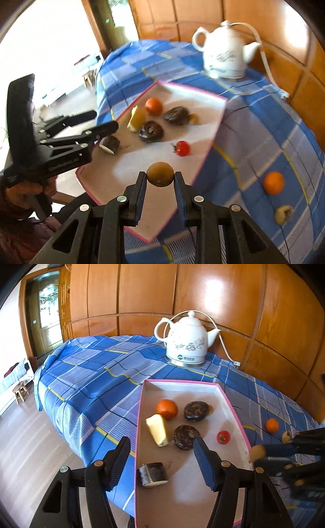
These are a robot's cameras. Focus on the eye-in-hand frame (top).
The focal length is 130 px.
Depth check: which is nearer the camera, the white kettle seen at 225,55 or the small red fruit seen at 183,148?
The small red fruit, I think.
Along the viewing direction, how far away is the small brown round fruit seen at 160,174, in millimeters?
Depth: 114 millimeters.
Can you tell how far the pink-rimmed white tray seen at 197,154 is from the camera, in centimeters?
20.8 centimeters or so.
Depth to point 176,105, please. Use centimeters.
28.2 centimeters from the camera.
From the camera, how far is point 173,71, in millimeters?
I'd say 383 millimeters.
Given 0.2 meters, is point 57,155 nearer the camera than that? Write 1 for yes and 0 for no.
1
